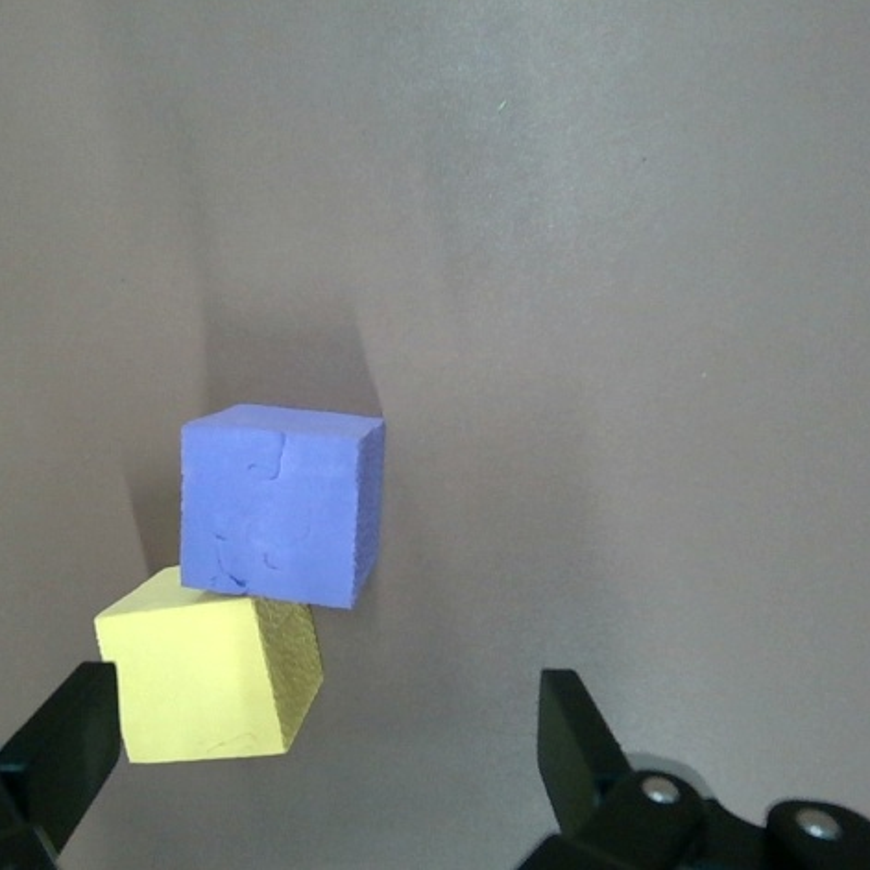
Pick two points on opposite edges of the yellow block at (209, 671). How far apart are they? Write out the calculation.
Actual size ≈ 6.2 cm
Edges: (204, 591), (216, 759)
Size in pixels = sqrt((216 - 204)^2 + (759 - 591)^2) = 168 px
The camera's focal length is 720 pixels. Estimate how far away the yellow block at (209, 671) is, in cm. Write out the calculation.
Depth = focal length * actual size / size in pixels = 720 * 6.2 / 168 = 26.6 cm
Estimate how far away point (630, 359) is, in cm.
27.4
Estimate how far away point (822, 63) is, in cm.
24.9
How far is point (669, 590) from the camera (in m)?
0.285
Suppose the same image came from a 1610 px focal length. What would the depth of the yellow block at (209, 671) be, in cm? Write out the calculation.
Depth = focal length * actual size / size in pixels = 1610 * 6.2 / 168 = 59.4 cm
